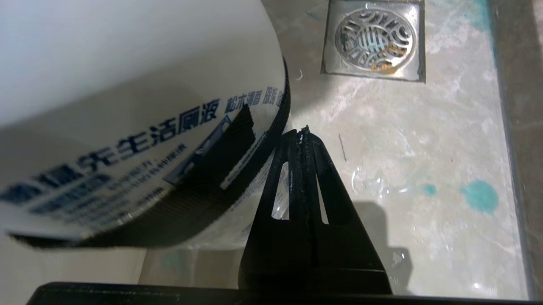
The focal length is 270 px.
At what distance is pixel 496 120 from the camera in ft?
0.869

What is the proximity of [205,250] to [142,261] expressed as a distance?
0.059 m

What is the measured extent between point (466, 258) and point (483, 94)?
0.538 feet

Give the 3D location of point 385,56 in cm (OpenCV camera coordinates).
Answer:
(12.3, -10.7, 29.8)

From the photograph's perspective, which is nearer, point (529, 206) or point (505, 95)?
point (529, 206)

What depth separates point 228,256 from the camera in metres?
0.245

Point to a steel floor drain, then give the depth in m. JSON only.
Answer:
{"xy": [373, 40], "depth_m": 0.303}

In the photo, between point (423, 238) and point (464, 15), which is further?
point (464, 15)

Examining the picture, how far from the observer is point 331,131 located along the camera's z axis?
0.275 m

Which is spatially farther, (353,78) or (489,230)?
(353,78)

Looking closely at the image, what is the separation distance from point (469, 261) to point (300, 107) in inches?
7.95

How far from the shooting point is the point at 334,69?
29.8 cm

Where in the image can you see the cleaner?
(148, 127)

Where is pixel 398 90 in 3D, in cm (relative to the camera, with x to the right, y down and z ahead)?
(13.0, -6.6, 28.4)

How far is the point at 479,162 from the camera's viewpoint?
0.827ft

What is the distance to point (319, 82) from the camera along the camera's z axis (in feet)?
0.966

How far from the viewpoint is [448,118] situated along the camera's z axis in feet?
0.883

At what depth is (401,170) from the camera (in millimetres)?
255

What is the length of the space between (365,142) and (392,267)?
11.4 cm
